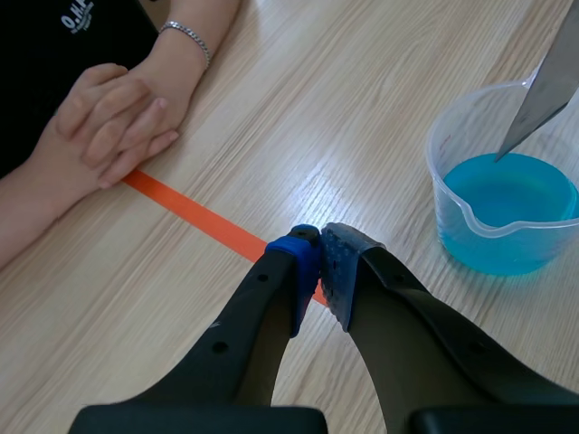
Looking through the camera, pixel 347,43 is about thirty-nine centimetres away.
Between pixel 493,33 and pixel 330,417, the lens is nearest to pixel 330,417.
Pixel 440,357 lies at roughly six centimetres from the camera.
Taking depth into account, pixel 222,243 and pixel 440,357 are twenty-six centimetres apart.
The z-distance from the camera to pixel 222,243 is thirty centimetres.
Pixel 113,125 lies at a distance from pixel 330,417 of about thirty centimetres.
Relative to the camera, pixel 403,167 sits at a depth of twenty-nine centimetres.
